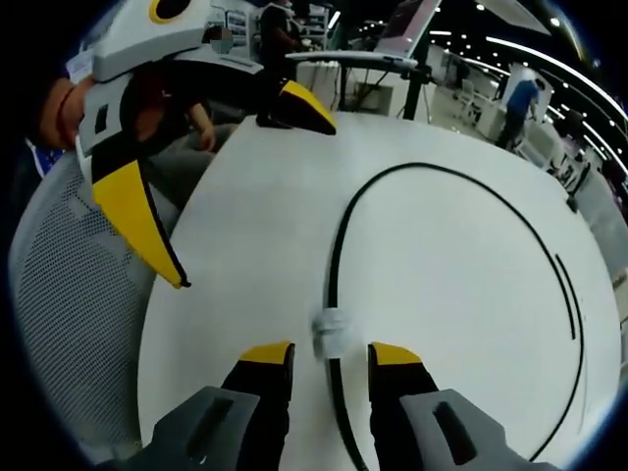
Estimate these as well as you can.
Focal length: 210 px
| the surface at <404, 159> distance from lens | 28 cm. |
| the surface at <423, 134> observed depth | 35 cm. |
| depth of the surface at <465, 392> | 10 cm. |
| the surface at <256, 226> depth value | 19 cm. |
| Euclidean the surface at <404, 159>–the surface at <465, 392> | 30 cm. |
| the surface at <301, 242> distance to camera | 18 cm. |
